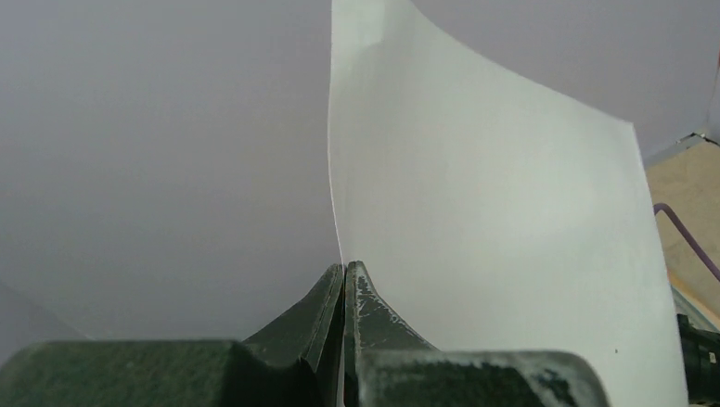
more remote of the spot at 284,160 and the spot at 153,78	spot at 284,160
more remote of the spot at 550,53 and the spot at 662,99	spot at 662,99
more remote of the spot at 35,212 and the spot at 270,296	spot at 270,296
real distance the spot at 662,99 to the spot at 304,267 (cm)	70.0
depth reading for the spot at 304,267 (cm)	71.3
